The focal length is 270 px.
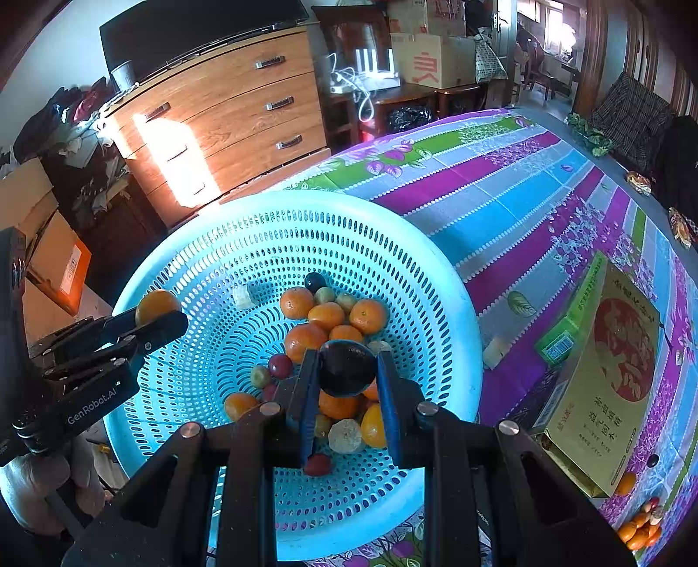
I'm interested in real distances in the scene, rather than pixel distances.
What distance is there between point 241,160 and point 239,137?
9.9 centimetres

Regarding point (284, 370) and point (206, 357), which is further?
point (206, 357)

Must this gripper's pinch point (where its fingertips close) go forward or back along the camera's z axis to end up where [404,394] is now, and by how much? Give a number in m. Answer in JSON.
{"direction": "back", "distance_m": 0.042}

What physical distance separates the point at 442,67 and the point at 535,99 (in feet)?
9.231

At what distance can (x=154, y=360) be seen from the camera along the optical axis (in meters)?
0.231

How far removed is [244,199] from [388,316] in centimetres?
20.6

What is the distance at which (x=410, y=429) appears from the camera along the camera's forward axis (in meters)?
0.072

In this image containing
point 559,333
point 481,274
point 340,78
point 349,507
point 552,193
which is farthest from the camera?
point 340,78

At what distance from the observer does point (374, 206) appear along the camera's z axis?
0.274 meters

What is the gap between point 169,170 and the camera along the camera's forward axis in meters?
0.736

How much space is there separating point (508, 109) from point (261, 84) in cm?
87.8

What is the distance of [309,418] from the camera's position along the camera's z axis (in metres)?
0.085

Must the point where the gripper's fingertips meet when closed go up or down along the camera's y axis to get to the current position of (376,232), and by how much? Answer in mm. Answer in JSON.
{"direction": "up", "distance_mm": 96}

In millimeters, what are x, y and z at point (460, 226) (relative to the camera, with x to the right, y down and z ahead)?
(169, -97, 376)

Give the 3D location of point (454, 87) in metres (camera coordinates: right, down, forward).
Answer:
(0.575, -1.101, 1.062)

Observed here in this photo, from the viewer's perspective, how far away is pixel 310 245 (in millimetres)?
312

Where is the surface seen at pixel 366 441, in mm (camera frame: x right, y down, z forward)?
(15, 130, 202)

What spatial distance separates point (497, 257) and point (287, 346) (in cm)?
30.4

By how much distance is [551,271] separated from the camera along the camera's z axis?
32.4 centimetres

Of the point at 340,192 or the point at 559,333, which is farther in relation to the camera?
the point at 340,192

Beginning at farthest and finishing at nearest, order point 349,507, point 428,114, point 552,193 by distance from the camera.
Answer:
point 428,114 → point 552,193 → point 349,507

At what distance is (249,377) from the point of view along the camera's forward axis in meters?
0.275

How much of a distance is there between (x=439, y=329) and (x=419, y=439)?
0.528 feet

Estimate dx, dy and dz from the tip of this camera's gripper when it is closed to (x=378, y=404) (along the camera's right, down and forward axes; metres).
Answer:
(0.024, 0.061, 0.084)

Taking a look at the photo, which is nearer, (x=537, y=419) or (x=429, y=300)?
(x=537, y=419)

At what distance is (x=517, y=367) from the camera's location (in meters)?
0.262

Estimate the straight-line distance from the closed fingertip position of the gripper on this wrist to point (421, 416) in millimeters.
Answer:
59
